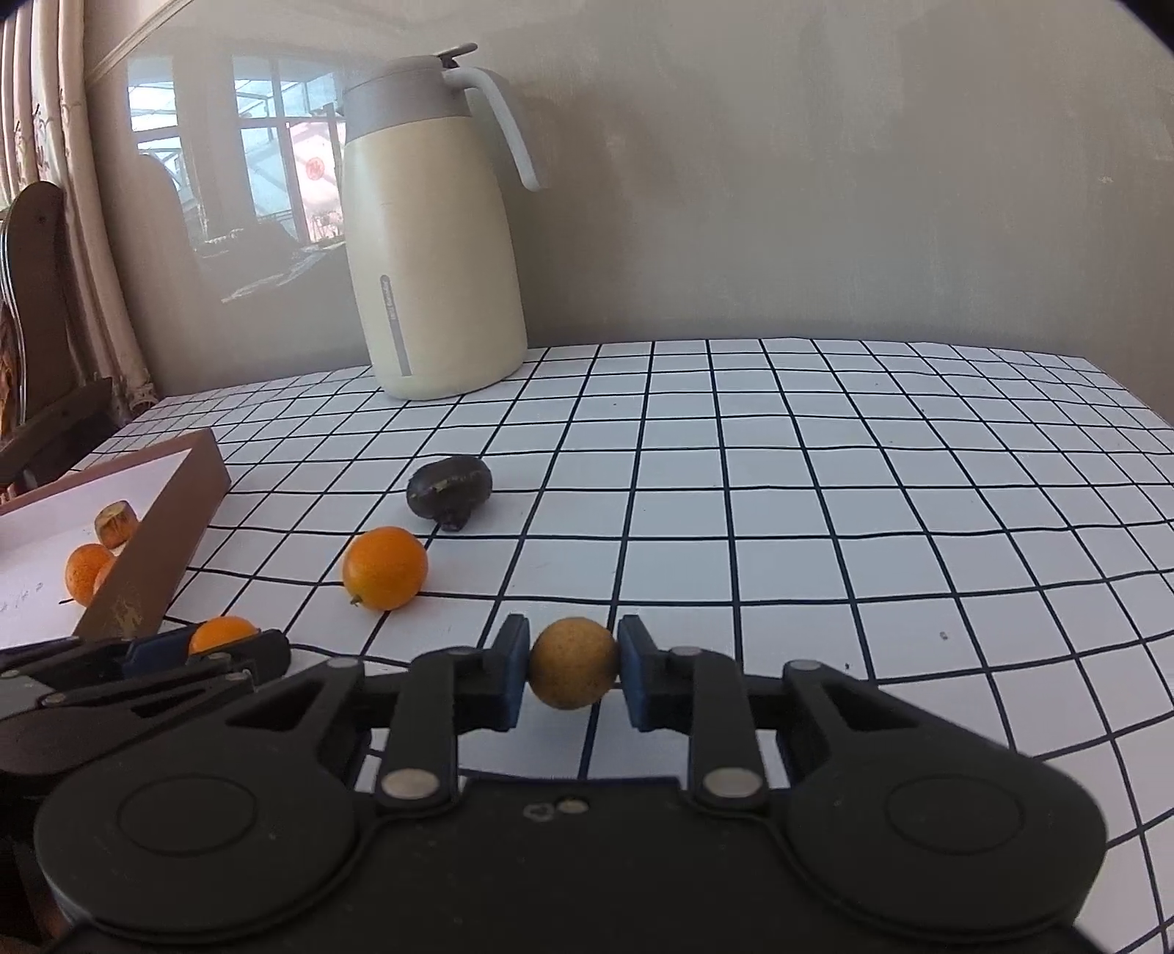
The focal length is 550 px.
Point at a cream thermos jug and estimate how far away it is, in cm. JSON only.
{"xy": [430, 249], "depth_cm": 34.4}
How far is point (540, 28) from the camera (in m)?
0.34
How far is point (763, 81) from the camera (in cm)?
33.5
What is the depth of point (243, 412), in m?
0.47
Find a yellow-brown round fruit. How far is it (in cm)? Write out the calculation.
Pixel: (577, 654)
Edge pixels: (573, 617), (573, 709)
Apparent size = 709 − 617 = 92 px
Real size ≈ 2.2 cm
Depth = focal length × real size ÷ apparent size = 550 × 2.2 ÷ 92 = 13.2 cm
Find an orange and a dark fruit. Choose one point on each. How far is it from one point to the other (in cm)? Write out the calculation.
Orange: at (385, 564), depth ≈ 20.1 cm
Dark fruit: at (450, 488), depth ≈ 24.3 cm
Gap across the image ≈ 3.4 cm
Depth gap = 24.3 − 20.1 = 4.2 cm
Distance = √(gap across the image² + depth gap²) = √(3.4² + 4.2²) = 5.4 cm
